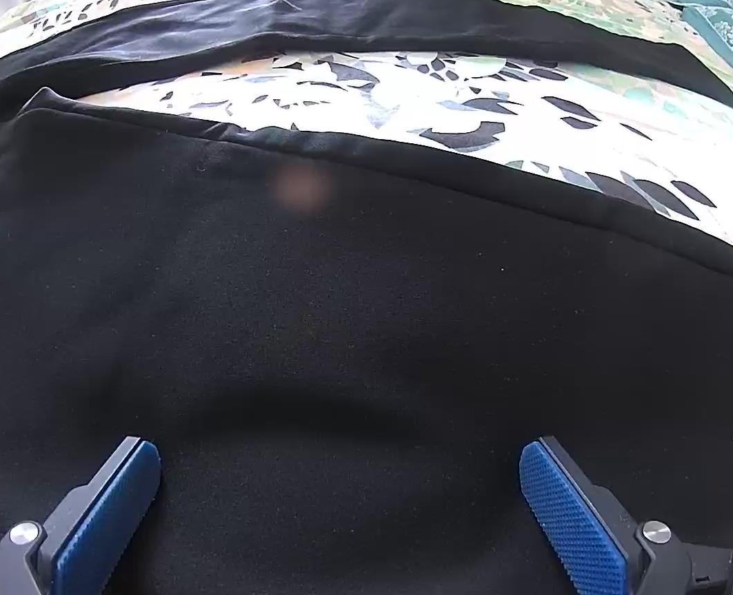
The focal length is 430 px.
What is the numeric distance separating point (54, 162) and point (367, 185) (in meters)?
0.15

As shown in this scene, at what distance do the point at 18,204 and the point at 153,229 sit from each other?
0.08m

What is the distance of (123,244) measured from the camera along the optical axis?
13.2cm

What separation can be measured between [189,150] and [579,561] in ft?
0.61

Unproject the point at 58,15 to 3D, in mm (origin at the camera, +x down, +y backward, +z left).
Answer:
(-434, -398, 445)

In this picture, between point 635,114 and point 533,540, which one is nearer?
point 533,540

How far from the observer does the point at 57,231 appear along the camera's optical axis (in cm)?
13.3

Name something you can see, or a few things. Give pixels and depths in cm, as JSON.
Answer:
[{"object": "bed", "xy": [470, 101], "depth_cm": 20.9}]

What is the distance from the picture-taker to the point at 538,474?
9.2 centimetres

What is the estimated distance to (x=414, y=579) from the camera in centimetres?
8.3

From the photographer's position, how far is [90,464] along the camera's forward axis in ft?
0.30

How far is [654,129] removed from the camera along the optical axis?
0.22 meters

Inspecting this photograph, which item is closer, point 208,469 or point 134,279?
point 208,469

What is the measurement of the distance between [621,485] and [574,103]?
0.743 feet

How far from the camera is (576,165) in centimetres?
17.9

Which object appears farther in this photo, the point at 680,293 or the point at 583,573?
the point at 680,293

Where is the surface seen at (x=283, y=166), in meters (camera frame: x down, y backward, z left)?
(-0.049, -0.152, 0.030)

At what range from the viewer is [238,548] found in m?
0.08
